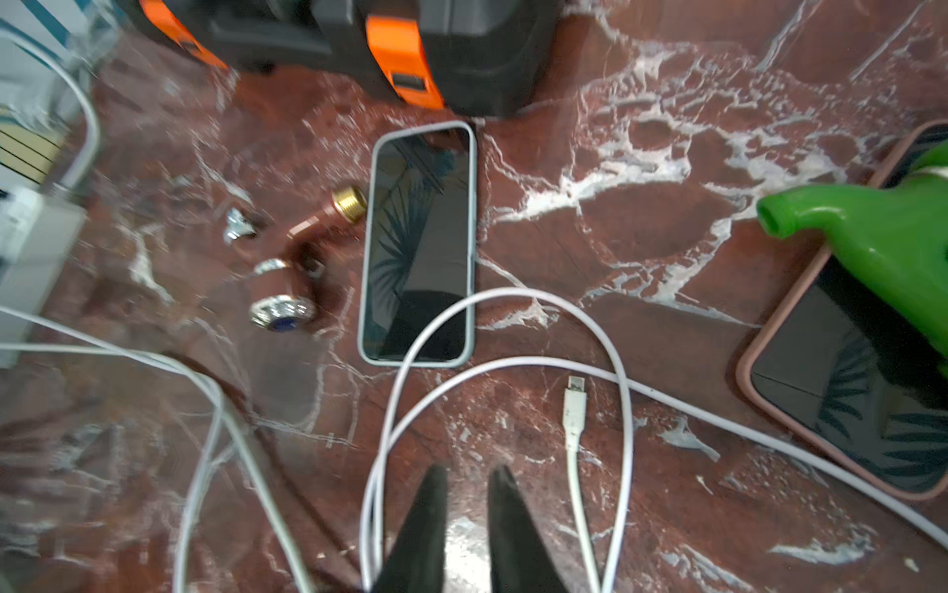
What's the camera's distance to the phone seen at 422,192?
22.3 cm

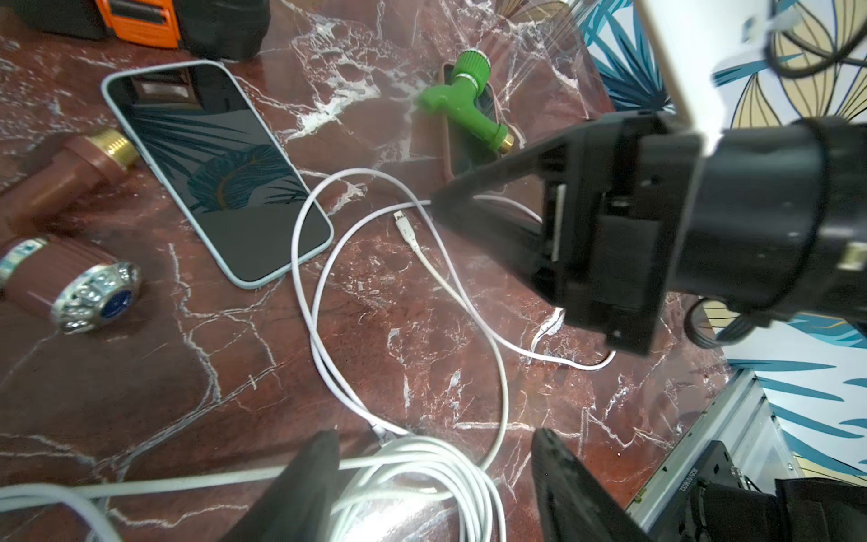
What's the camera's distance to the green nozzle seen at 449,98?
30.8 cm

